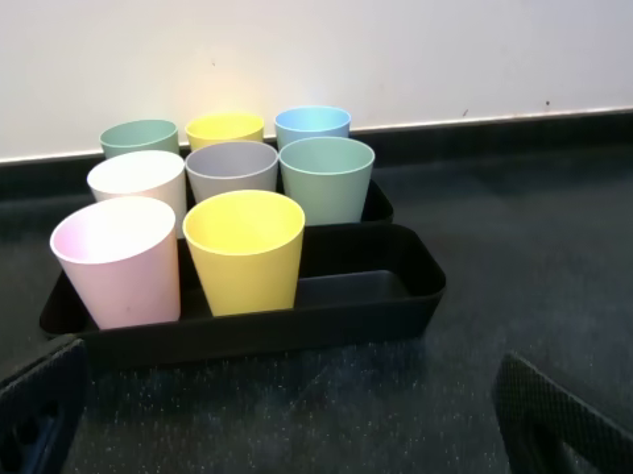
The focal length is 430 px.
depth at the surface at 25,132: 0.422 metres
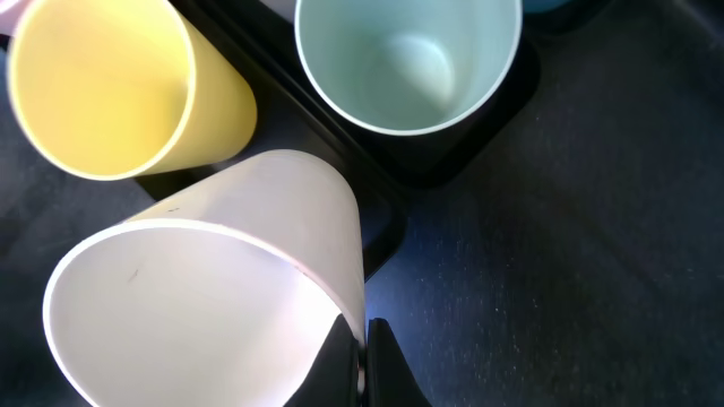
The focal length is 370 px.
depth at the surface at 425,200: 0.206 metres
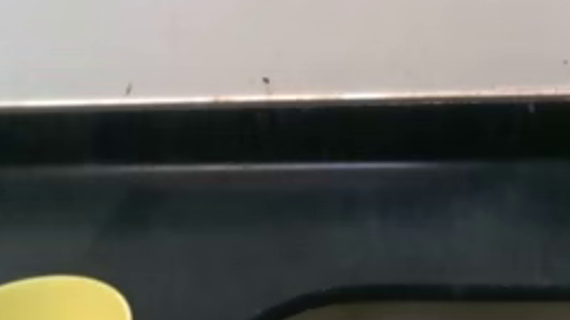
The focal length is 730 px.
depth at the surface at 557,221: 0.432 metres
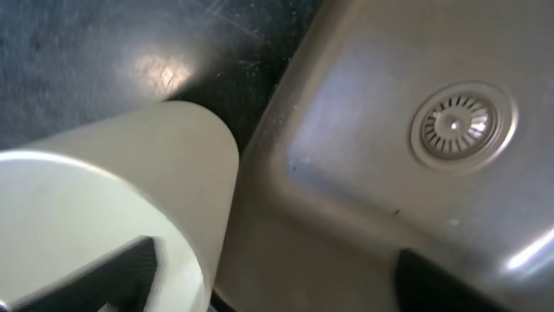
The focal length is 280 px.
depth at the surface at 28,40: 0.137 metres
